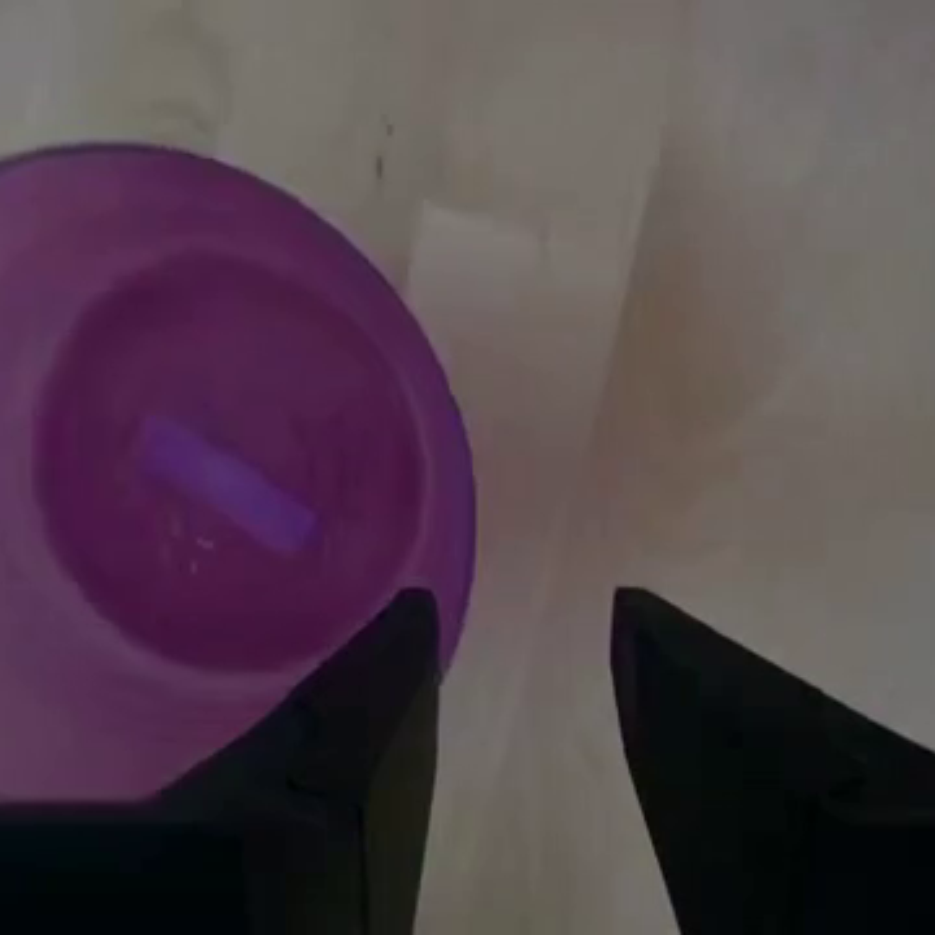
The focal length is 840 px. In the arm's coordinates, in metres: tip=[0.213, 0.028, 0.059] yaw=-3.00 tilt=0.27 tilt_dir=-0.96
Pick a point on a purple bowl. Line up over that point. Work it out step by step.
Purple bowl: pixel (141, 468)
Where the gripper would land: (548, 531)
Offset right in the picture ≈ -0.088 m
Offset up in the picture ≈ 0.014 m
Picture right, in the arm's axes = (cos(yaw), sin(yaw)) = (cos(-3.00), sin(-3.00)) = (-0.990, -0.141)
Picture up, in the arm's axes = (-sin(yaw), cos(yaw)) = (0.141, -0.990)
Move = offset right * picture right + offset up * picture up = -0.088 * (-0.990, -0.141) + 0.014 * (0.141, -0.990) = (0.089, -0.001) m
New position = tip + move = (0.213, 0.028) + (0.089, -0.001) = (0.302, 0.027) m
Length of the move = sqrt(0.089^2 + (-0.001)^2) = 0.089 m
Lined up already (within 0.02 m)? 0.089 >= 0.02, so no
